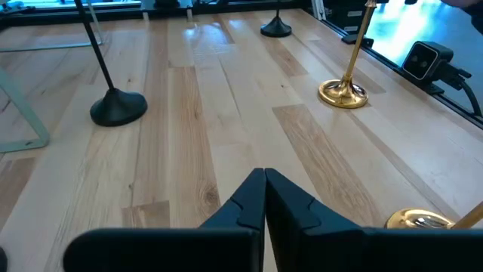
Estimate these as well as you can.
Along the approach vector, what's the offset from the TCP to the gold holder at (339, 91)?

24.5 centimeters

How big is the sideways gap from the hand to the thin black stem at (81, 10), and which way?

left: 17.6 centimeters

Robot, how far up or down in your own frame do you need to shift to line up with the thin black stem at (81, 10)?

up: 9.3 centimeters

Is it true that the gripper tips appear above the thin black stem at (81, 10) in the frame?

no

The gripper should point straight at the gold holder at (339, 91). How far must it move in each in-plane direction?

right: 12.3 centimeters, up: 0.0 centimeters

